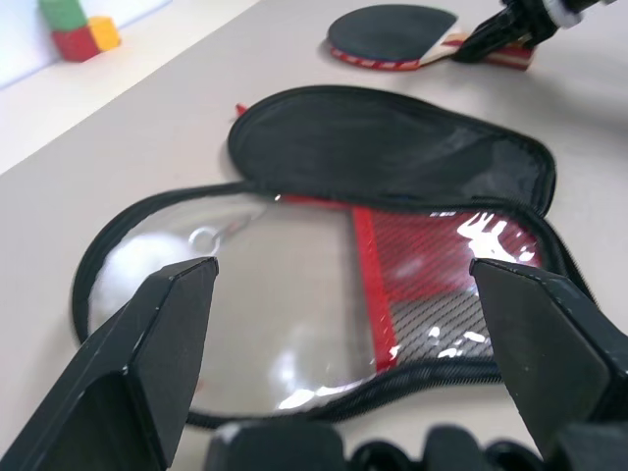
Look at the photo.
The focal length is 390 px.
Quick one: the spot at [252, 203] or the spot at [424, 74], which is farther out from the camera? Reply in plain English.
That would be the spot at [424, 74].
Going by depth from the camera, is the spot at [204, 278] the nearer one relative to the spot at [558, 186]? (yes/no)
Yes.
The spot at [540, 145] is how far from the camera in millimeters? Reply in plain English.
About 310 mm from the camera.
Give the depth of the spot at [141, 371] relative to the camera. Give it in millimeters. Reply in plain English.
About 61 mm.
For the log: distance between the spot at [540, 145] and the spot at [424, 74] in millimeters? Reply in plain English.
My estimate is 187 mm.
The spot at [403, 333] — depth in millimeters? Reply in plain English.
It's roughly 204 mm from the lens.
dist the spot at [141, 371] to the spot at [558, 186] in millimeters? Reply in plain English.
I'd say 325 mm.
